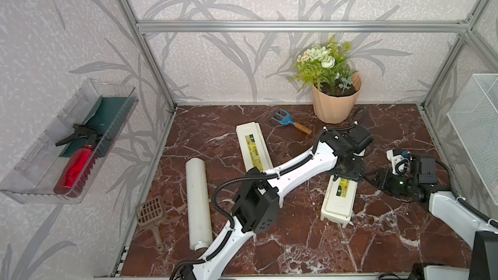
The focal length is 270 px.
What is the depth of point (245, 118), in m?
1.182
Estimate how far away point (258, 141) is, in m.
0.991
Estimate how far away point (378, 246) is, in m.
0.841
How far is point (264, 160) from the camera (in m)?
0.939
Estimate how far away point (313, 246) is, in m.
0.839
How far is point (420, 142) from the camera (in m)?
1.098
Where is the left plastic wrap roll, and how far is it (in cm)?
(198, 202), 88.3 cm
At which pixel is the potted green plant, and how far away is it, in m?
(336, 92), 1.111 m
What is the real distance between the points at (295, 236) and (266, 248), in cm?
9.9
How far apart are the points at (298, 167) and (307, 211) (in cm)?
37.7
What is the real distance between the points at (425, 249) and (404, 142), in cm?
42.1
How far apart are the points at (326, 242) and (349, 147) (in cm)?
37.3
